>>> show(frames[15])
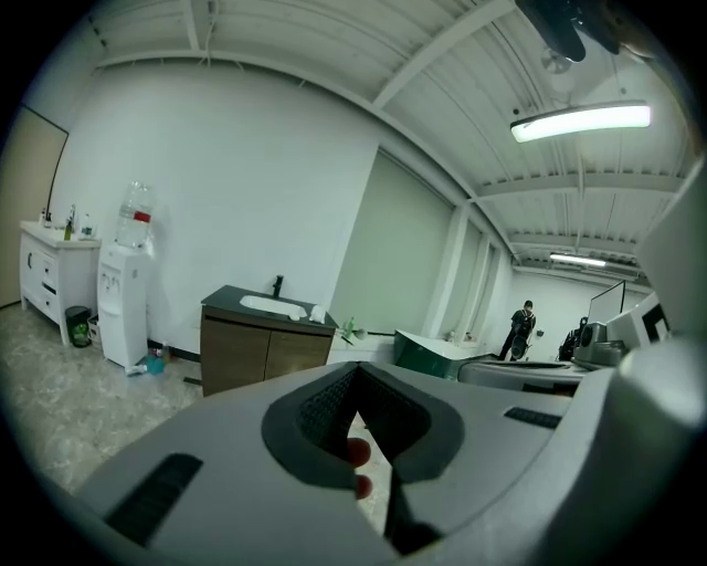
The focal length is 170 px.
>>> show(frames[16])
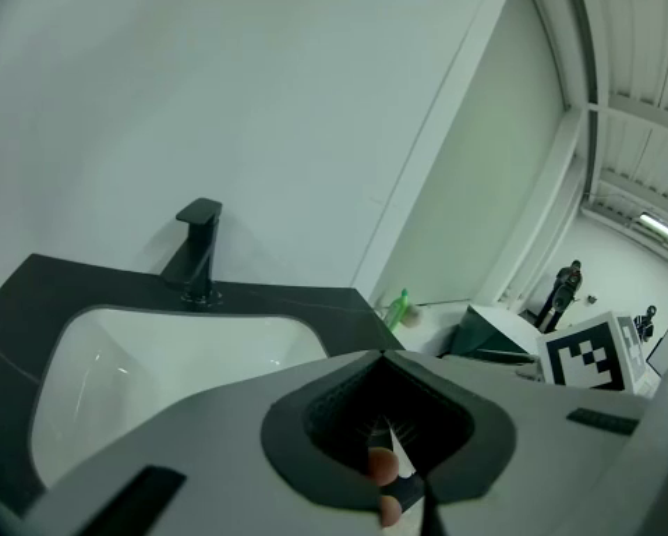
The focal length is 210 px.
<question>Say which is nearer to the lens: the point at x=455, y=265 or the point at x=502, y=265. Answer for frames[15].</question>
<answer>point at x=455, y=265</answer>
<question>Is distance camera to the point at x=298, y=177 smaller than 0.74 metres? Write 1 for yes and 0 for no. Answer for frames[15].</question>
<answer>0</answer>
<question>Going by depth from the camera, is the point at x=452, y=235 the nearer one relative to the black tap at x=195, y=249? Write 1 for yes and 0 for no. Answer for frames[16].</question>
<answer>0</answer>
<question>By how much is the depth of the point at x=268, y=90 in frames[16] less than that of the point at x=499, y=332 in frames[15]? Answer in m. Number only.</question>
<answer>3.44</answer>
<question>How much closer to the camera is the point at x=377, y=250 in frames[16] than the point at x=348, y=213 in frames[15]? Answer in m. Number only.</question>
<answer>0.82</answer>
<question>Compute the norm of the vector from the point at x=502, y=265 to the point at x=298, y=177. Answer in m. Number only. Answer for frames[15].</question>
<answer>4.30</answer>
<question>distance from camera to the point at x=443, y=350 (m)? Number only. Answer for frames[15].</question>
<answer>1.80</answer>
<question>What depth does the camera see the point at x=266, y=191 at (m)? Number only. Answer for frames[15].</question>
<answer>1.07</answer>
